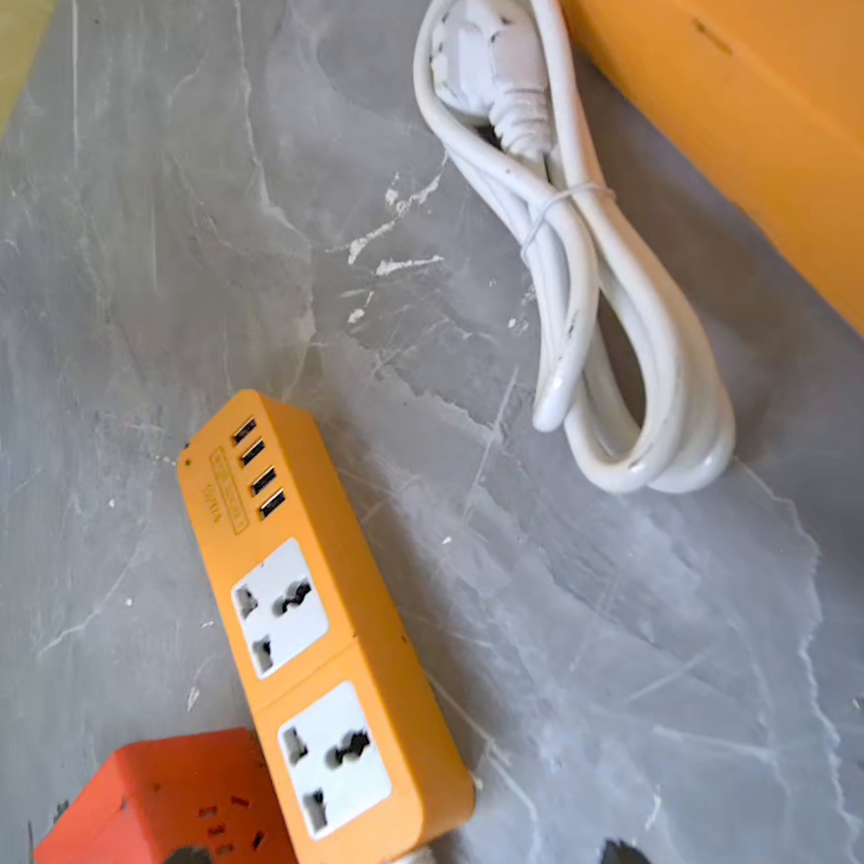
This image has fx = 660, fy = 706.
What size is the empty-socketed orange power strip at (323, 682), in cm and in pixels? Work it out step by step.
Real size ≈ 15.4 cm
Edges: (210, 422), (399, 855)
Size in the image = √((399 - 210)² + (855 - 422)²) = 472 px
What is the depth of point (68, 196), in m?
0.40
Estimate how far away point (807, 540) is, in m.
0.17
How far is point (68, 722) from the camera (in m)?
0.32
